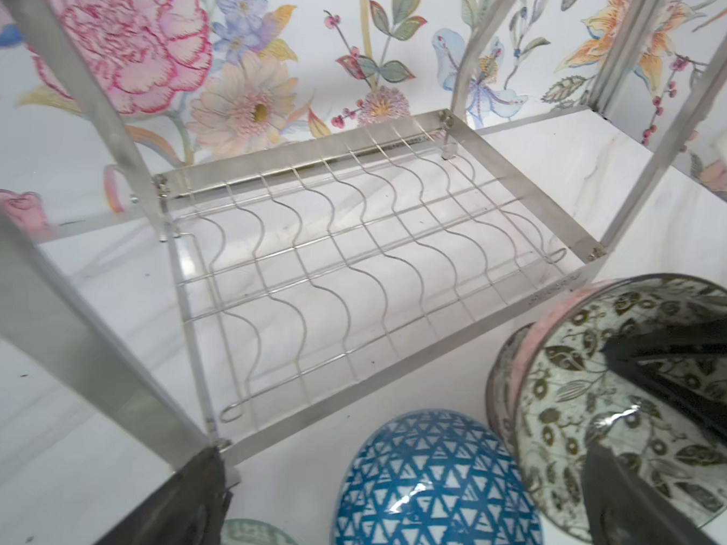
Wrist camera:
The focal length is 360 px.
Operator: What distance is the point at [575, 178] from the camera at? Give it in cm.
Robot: 51
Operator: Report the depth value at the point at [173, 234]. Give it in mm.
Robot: 422
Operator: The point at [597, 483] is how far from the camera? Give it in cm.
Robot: 8
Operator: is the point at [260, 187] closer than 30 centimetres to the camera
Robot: No.
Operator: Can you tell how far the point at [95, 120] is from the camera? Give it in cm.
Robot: 32
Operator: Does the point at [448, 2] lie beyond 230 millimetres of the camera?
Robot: Yes.
